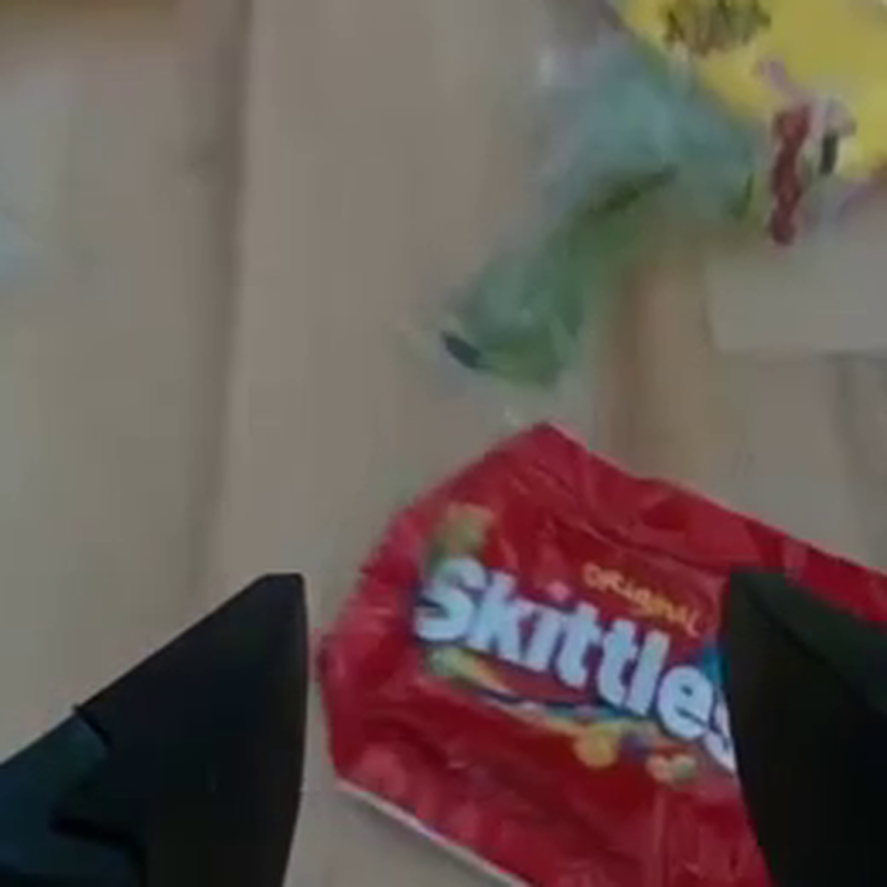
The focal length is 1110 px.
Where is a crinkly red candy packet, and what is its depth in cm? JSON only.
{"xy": [523, 677], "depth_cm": 18.1}
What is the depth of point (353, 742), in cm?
17.7
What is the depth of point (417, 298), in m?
0.216
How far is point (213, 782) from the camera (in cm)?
7.2
